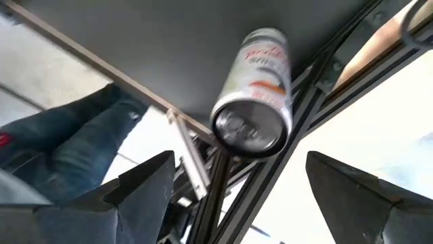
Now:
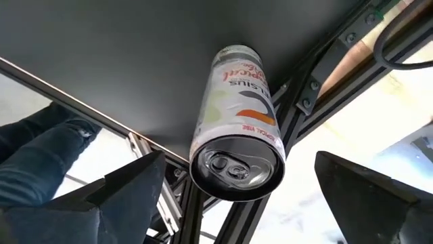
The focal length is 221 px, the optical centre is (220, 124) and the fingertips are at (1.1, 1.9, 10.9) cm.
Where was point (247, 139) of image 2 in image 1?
[256, 105]
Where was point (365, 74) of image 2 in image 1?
[395, 57]
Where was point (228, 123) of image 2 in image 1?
[241, 90]
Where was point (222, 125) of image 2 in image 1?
[236, 92]
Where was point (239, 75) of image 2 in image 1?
[259, 54]
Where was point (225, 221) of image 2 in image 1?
[242, 188]
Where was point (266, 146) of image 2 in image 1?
[273, 112]
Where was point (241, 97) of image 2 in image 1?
[257, 71]
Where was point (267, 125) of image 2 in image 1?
[276, 94]
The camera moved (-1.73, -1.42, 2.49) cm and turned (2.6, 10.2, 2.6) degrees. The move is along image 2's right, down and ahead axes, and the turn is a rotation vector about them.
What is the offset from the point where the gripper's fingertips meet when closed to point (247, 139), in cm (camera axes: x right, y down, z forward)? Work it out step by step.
In image 1: (256, 105)
Lens distortion: small
With the camera's turn undone = (256, 105) rotated by (-2.6, -10.2, -2.6) degrees = (216, 115)
Parallax in x = 216 − 247 = -31 px
Pixels from centre = 216 − 220 = -4 px
Depth = (focal length × move right − pixels from centre × move ahead) / parallax = (221 × (-1.73) − (-4) × 2.49) / (-31) = (-382.33 − (-9.96)) / (-31) = -372.37 / (-31) = 12.0 cm
Right of the camera = (x − centre x) × depth / focal length = (247 − 220) × 12.0 / 221 = 1.5 cm
Down from the camera = (y − centre y) × depth / focal length = (139 − 124) × 12.0 / 221 = 0.8 cm
From the fingertips = (right, down, depth) − fingertips = (1.5, 0.8, 12.0) − (1.1, 1.9, 10.9) = (0.4, -1.1, 1.1) cm
Between the fingers? maybe
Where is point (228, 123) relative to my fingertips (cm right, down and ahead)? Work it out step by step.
In image 1: (241, 90)
Lens distortion: small
With the camera's turn undone = (241, 90) rotated by (-2.6, -10.2, -2.6) degrees = (200, 100)
Parallax in x = 200 − 228 = -28 px
Pixels from centre = 200 − 220 = -20 px
Depth = (focal length × move right − pixels from centre × move ahead) / parallax = (221 × (-1.73) − (-20) × 2.49) / (-28) = (-382.33 − (-49.8)) / (-28) = -332.53 / (-28) = 11.9 cm
Right of the camera = (x − centre x) × depth / focal length = (228 − 220) × 11.9 / 221 = 0.4 cm
Down from the camera = (y − centre y) × depth / focal length = (123 − 124) × 11.9 / 221 = -0.1 cm
From the fingertips = (right, down, depth) − fingertips = (0.4, -0.1, 11.9) − (1.1, 1.9, 10.9) = (-0.7, -2.0, 1.0) cm
Between the fingers? no
